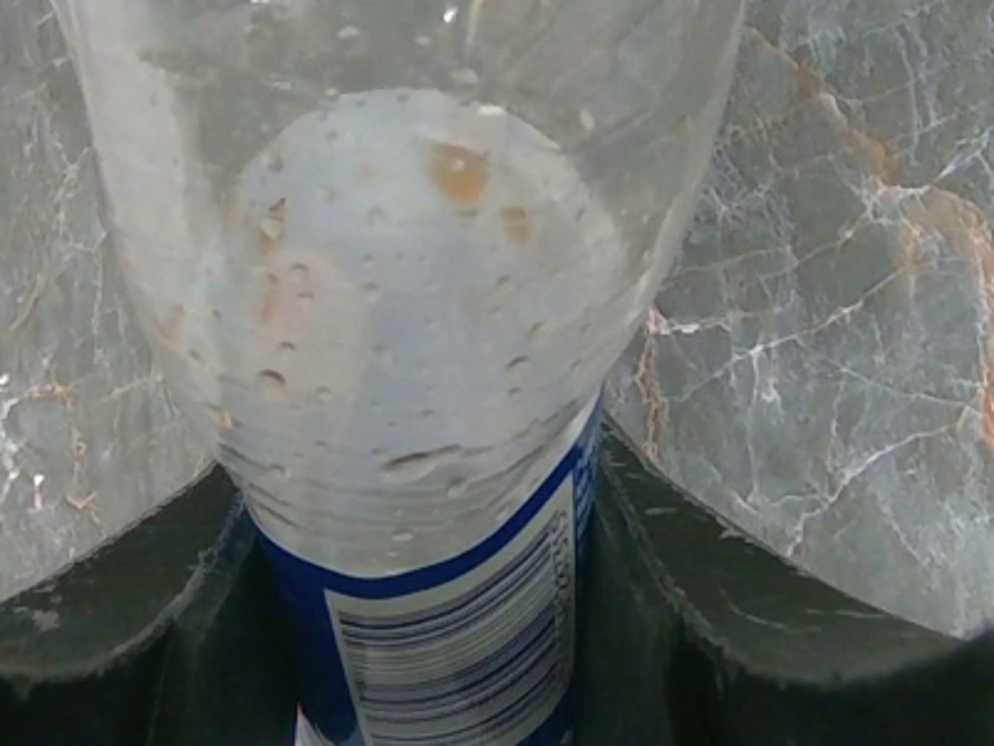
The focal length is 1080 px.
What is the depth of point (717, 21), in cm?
22.0
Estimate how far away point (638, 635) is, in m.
0.08
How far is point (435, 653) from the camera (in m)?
0.10
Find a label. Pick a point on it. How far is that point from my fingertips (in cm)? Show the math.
Where the fingertips would meet: at (439, 418), depth ≈ 14.9 cm
Label: at (432, 645), depth ≈ 9.6 cm
Ahead = object depth − fingertip depth = 9.6 − 14.9 = -5.3 cm
Right of the fingertips ≈ 0.0 cm
Down from the fingertips ≈ 1.4 cm
Total distance = √(ahead² + right² + down²) = √((-5.3)² + 0.0² + 1.4²) = 5.5 cm
